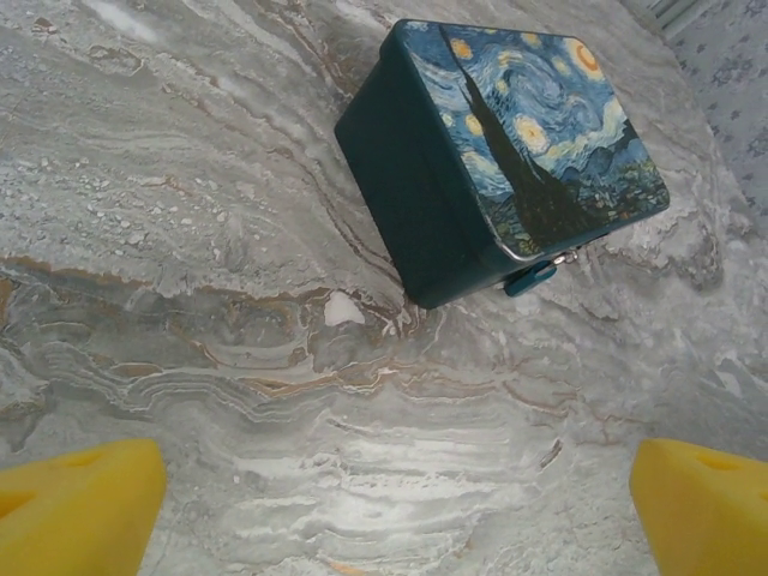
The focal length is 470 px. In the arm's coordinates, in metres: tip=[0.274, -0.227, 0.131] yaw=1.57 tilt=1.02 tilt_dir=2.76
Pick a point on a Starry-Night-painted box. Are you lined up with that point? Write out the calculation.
Starry-Night-painted box: pixel (504, 144)
Where the gripper would land if it went straight down: (243, 493)
Error right in the image ≈ 0.082 m
Error up in the image ≈ 0.152 m
Image right, in the arm's axes = (cos(yaw), sin(yaw)) = (cos(1.57), sin(1.57)) = (0.001, 1.000)
Image up, in the arm's axes = (-sin(yaw), cos(yaw)) = (-1.000, 0.001)
Move = error right × image right + error up × image up = 0.082 × (0.001, 1.000) + 0.152 × (-1.000, 0.001) = (-0.152, 0.082) m
New position = tip + move = (0.274, -0.227) + (-0.152, 0.082) = (0.122, -0.145) m
Length of the move = √((-0.152)² + 0.082²) = 0.173 m
Lined up (within 0.02 m)? 0.173 ≥ 0.02, so no
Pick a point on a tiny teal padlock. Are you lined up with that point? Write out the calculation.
Tiny teal padlock: pixel (529, 280)
Where the gripper would land if it went straight down: (243, 493)
Error right in the image ≈ 0.150 m
Error up in the image ≈ 0.123 m
Image right, in the arm's axes = (cos(yaw), sin(yaw)) = (cos(1.57), sin(1.57)) = (0.001, 1.000)
Image up, in the arm's axes = (-sin(yaw), cos(yaw)) = (-1.000, 0.001)
Move = error right × image right + error up × image up = 0.150 × (0.001, 1.000) + 0.123 × (-1.000, 0.001) = (-0.123, 0.150) m
New position = tip + move = (0.274, -0.227) + (-0.123, 0.150) = (0.151, -0.077) m
Length of the move = √((-0.123)² + 0.150²) = 0.194 m
Lined up (within 0.02 m)? 0.194 ≥ 0.02, so no
